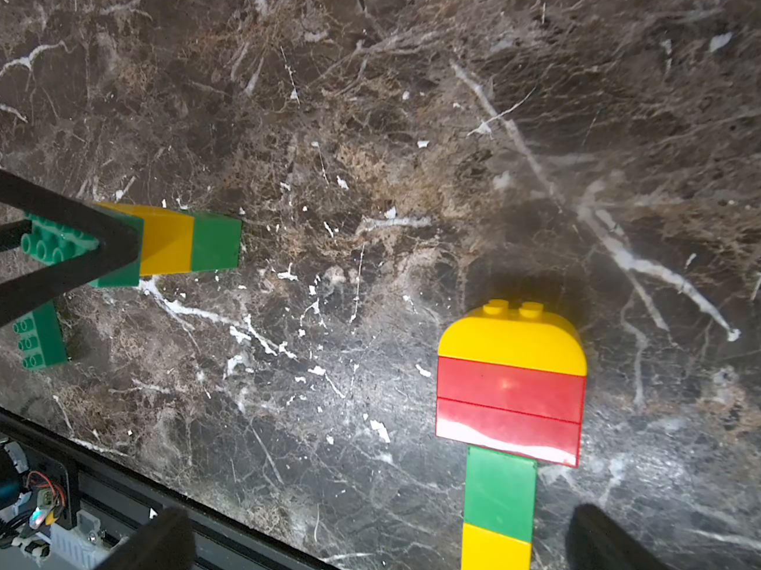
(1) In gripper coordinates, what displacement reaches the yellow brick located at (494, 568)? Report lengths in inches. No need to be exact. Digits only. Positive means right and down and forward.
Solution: 2, 4, 2
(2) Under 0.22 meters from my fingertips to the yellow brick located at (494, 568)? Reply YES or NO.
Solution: YES
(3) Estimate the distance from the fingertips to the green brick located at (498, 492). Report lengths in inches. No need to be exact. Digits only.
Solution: 4
